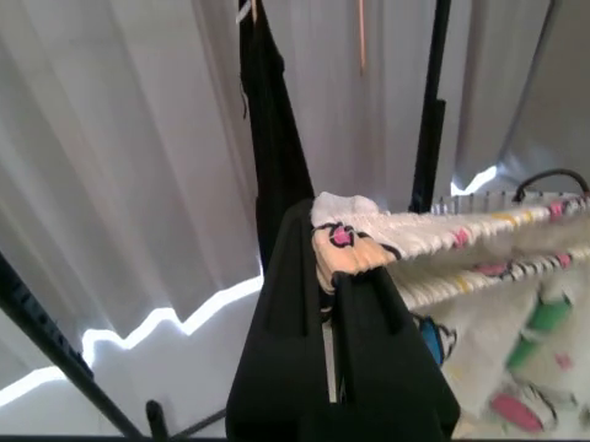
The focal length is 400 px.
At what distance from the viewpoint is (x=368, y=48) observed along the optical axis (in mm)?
1007

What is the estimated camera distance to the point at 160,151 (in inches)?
35.99

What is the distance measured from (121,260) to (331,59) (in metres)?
0.749

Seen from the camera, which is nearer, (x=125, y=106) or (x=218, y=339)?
(x=125, y=106)

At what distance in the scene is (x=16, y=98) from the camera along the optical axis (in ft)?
2.477

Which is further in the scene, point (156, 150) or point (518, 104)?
point (518, 104)

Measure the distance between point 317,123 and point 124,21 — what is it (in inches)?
20.19

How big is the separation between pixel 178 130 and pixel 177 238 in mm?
298

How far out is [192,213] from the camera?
103.4 cm

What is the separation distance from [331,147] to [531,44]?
81.1 centimetres

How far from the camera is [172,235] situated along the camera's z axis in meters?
1.038

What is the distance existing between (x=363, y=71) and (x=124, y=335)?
986mm

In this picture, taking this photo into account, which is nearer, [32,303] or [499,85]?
[32,303]

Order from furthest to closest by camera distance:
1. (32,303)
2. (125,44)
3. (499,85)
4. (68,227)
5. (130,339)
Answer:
1. (499,85)
2. (130,339)
3. (68,227)
4. (125,44)
5. (32,303)

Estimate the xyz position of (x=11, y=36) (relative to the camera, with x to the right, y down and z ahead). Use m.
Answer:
(-0.518, -0.339, 0.700)

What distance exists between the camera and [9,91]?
745 mm

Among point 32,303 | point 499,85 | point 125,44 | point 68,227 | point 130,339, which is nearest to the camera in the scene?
point 32,303

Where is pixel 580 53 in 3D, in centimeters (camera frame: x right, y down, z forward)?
(90.5, -53.3, 127.3)

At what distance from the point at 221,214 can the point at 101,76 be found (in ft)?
1.460

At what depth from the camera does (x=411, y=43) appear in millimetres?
1050

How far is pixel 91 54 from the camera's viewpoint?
75.6cm

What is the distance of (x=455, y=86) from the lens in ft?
3.909

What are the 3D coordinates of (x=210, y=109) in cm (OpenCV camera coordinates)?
(-19.7, -25.9, 91.7)
